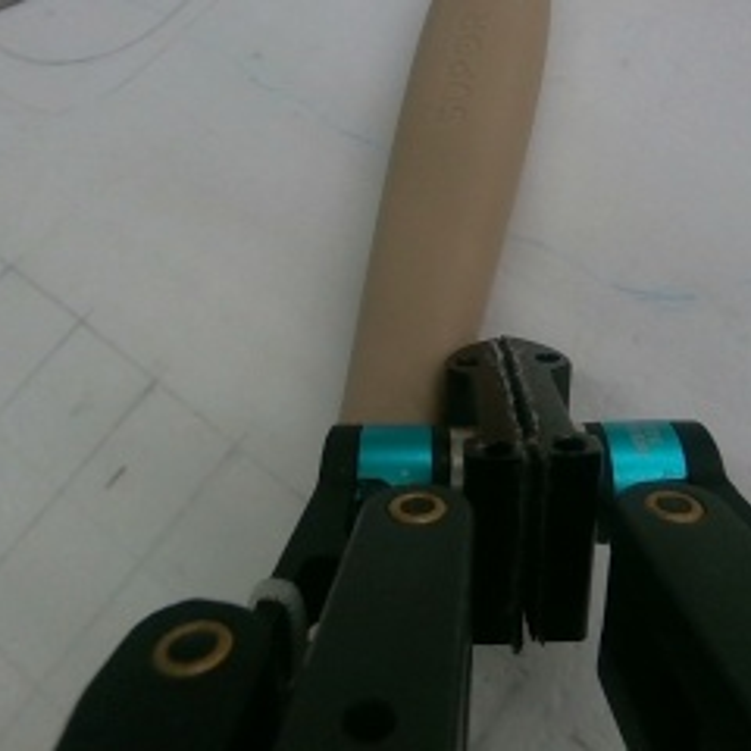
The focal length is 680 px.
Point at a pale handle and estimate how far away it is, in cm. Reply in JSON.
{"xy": [474, 76], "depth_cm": 11.6}
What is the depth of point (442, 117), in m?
0.11
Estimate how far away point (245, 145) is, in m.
0.13
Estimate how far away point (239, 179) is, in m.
0.12
